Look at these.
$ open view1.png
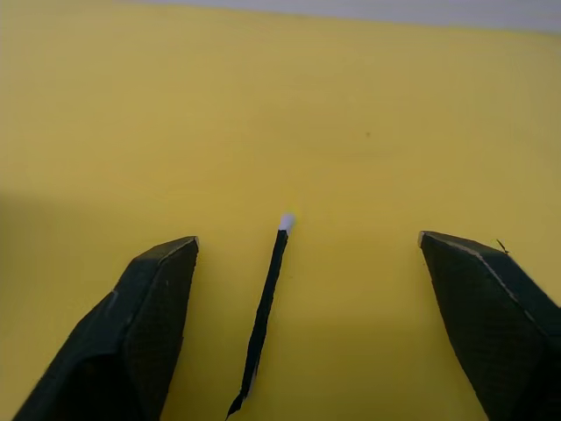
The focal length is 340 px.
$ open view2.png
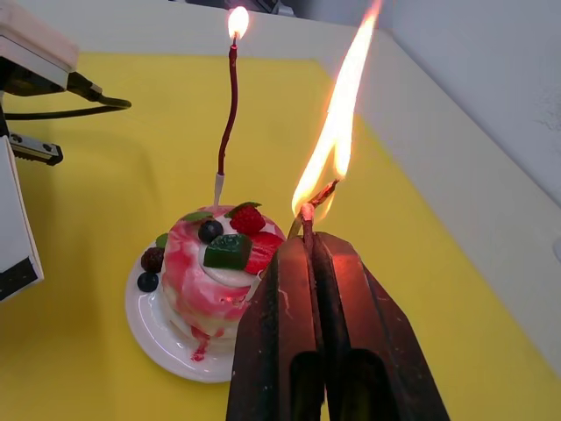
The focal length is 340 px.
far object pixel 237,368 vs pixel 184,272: pixel 184,272
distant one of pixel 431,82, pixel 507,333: pixel 431,82
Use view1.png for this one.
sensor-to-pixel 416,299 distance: 9.4 centimeters
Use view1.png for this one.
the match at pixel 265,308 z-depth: 9.2 centimeters
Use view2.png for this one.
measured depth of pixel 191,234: 22.1 centimeters
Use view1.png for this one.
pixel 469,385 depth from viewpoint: 7.9 centimeters
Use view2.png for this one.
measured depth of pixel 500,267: 39.5 centimeters
